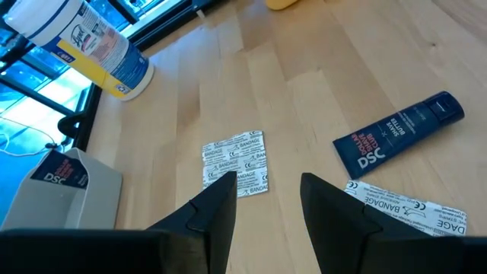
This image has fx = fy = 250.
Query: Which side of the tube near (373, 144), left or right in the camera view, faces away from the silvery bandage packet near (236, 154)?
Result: right
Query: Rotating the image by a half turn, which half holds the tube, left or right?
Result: left
